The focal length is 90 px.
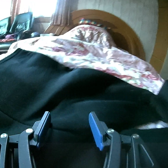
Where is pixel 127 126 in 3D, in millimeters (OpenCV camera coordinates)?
(81, 74, 137)

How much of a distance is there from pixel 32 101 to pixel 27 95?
1.6 cm

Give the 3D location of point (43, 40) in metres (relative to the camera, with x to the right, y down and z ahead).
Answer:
(-0.241, -0.279, 0.476)

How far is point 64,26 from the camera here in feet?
4.60

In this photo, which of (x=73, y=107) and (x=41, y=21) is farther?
(x=41, y=21)

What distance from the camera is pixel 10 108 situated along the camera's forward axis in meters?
0.10

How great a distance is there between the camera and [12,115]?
3.67 inches

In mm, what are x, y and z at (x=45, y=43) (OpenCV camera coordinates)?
(-210, -237, 444)

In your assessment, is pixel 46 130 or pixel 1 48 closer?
pixel 46 130

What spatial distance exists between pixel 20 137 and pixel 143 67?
770 millimetres

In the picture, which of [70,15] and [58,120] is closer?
[58,120]

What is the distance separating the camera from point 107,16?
4.271 feet

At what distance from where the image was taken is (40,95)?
0.14 metres

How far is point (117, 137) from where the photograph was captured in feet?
0.22

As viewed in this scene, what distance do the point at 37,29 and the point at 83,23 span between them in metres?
0.95

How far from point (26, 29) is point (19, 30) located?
0.23 meters

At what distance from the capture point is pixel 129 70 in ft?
1.48

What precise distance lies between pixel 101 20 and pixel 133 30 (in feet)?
2.19

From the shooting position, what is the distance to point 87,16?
1324mm

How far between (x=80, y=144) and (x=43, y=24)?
2.01 metres

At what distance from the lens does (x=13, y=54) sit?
0.679 ft

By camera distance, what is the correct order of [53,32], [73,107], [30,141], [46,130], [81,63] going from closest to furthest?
[30,141], [46,130], [73,107], [81,63], [53,32]

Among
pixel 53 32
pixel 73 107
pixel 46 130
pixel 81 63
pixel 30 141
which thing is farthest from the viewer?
pixel 53 32
